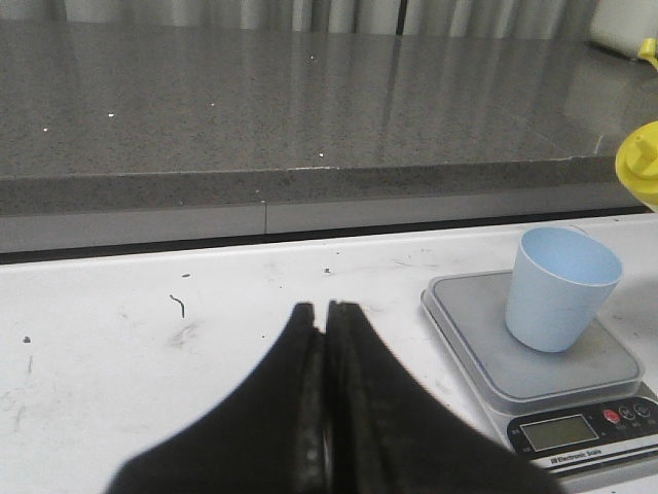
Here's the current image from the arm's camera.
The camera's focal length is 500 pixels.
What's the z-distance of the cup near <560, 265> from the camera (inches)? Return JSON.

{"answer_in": 16.5}

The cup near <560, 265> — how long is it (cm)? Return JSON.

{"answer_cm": 10.1}

